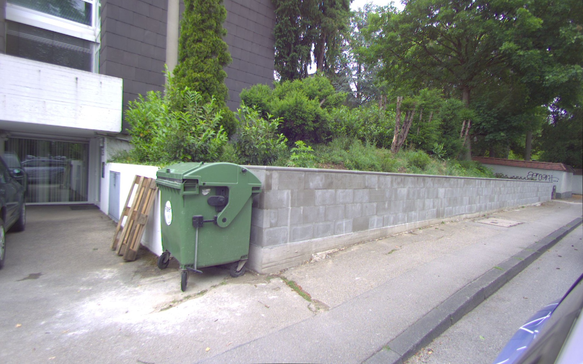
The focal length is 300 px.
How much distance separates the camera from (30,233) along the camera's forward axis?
18.6 ft

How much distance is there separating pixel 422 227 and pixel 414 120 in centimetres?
771

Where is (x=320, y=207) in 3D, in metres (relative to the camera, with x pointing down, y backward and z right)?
(0.45, -4.77, 0.52)

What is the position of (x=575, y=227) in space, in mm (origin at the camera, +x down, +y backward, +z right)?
(1379, -8721, 8320)

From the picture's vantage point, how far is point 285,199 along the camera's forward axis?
4.27m

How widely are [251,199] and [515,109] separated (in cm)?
1941

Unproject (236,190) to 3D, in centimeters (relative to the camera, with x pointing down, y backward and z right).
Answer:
(14, -361, -61)

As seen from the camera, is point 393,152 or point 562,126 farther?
point 562,126

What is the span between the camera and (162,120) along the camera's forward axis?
474cm

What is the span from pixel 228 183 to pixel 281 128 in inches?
174

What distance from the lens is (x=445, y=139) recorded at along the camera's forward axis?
1375 cm

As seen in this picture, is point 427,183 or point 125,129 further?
point 125,129

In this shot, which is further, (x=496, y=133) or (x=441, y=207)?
(x=496, y=133)

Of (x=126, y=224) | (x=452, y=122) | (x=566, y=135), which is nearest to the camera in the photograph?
(x=126, y=224)

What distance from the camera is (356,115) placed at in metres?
11.1

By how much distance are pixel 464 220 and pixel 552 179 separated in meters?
13.7

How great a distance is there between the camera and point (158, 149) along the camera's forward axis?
482 cm

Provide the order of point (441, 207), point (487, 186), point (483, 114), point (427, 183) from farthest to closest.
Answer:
1. point (483, 114)
2. point (487, 186)
3. point (441, 207)
4. point (427, 183)

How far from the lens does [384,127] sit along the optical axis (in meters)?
12.4

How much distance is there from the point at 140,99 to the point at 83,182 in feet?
13.4

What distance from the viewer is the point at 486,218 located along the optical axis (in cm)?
894

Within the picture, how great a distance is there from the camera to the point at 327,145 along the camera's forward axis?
9.40m

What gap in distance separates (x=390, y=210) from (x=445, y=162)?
917 cm
